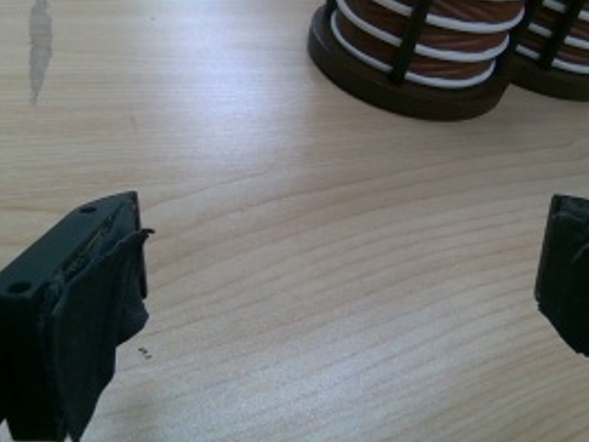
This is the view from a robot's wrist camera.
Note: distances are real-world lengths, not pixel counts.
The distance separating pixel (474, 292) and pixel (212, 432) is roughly 0.095m.
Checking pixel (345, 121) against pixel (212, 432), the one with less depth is pixel (212, 432).
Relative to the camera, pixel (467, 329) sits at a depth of 0.150m.
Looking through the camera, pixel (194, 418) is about 0.118m away.
